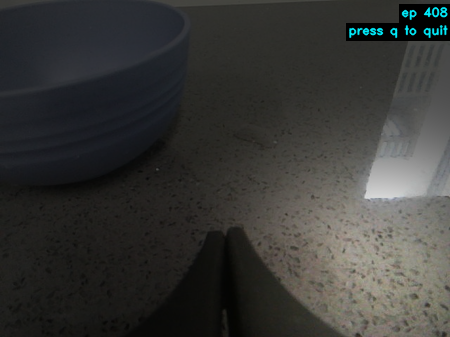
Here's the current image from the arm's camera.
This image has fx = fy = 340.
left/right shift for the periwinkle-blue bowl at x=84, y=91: left 0.05 meters
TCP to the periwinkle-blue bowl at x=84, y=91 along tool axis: 0.03 meters
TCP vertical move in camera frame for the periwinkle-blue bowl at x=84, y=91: up
